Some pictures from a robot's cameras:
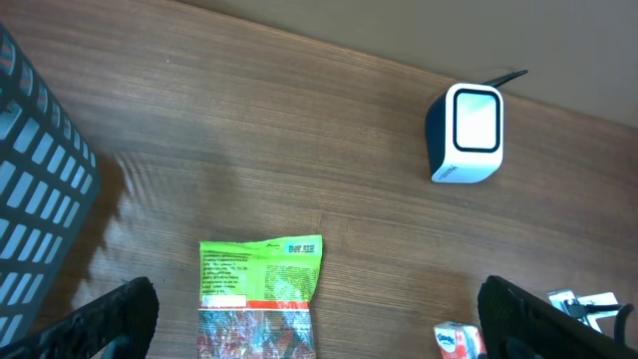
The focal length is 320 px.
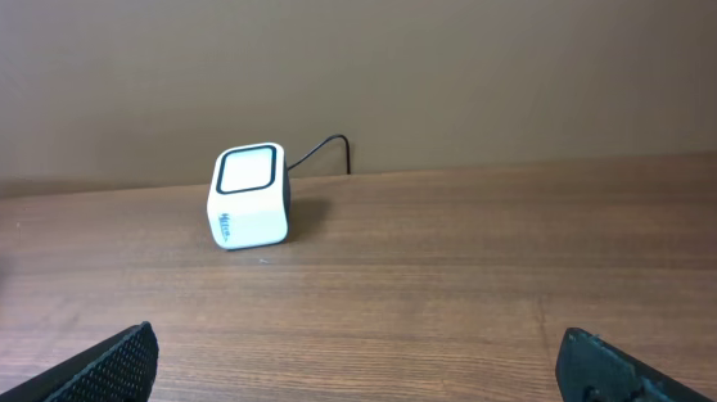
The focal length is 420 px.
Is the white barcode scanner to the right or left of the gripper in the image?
left
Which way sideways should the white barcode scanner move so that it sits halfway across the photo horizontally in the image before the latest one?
left
